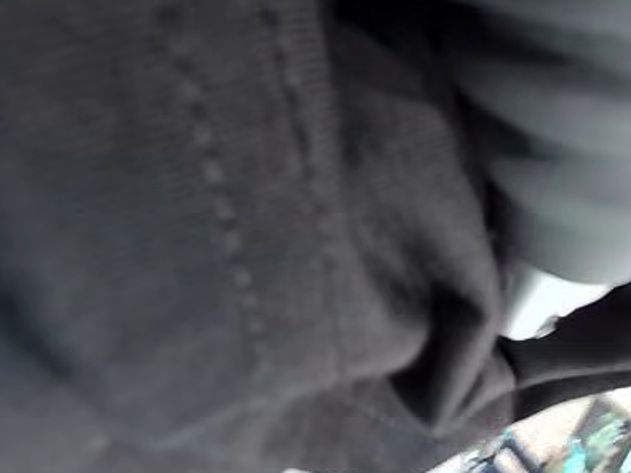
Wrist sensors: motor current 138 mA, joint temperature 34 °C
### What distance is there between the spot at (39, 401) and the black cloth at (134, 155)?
37 mm

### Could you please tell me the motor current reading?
The motor current reading is 138 mA.

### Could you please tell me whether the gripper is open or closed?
I'm afraid it isn't possible to tell, as the gripper's jaws can't be made out clearly in this photo.

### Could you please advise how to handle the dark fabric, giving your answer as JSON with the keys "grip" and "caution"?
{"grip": "pinch a loose fold gently", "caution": "lift slowly to avoid snagging or pulling the fabric"}

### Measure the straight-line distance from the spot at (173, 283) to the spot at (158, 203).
10 mm

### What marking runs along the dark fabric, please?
A dashed line of stitching

